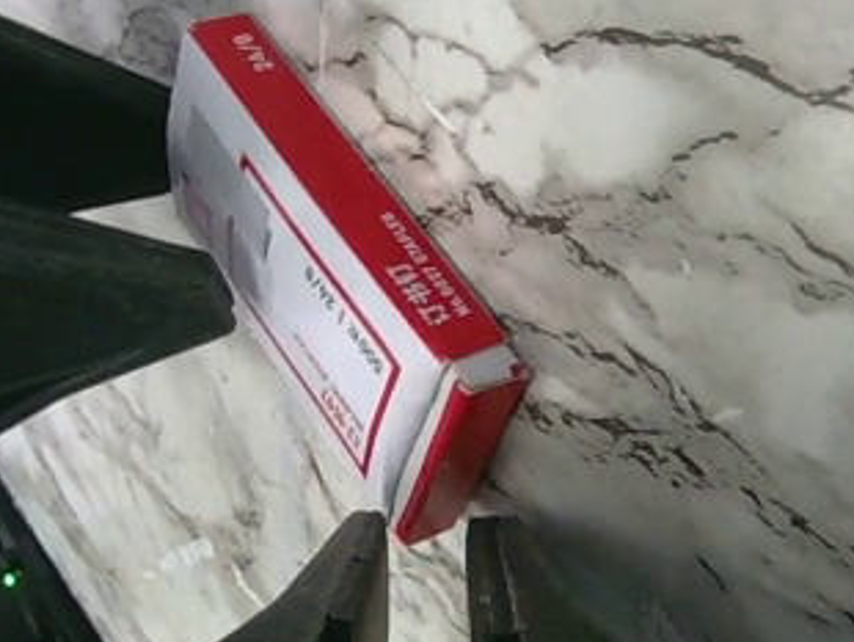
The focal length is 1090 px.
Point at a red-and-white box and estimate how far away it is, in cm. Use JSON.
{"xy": [409, 370], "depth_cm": 13.5}
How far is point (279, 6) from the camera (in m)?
0.154
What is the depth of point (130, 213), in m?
0.236
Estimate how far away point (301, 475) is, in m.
0.210
